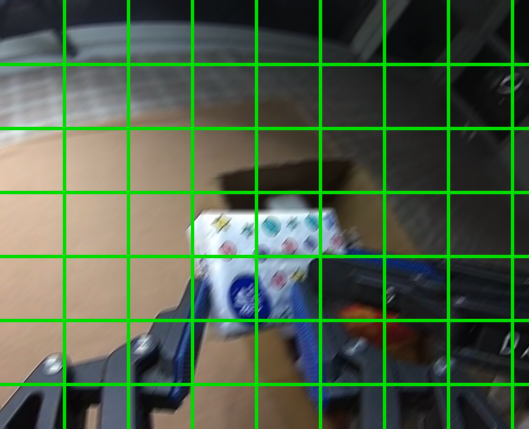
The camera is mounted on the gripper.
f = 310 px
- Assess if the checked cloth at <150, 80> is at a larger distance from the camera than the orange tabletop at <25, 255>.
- yes
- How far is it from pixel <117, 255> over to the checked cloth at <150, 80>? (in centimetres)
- about 25.1 centimeters
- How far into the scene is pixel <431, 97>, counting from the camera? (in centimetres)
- about 103.8 centimeters
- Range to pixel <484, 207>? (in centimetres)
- about 69.0 centimeters
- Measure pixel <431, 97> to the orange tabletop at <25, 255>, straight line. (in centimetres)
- about 131.8 centimeters
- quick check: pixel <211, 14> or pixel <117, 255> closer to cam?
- pixel <117, 255>
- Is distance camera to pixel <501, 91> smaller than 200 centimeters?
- yes
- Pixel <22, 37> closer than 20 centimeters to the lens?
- no
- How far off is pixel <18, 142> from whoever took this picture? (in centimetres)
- about 25.1 centimeters
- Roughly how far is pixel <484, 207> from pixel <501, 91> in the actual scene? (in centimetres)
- about 88.1 centimeters
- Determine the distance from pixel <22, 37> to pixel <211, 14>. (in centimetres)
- about 36.6 centimeters
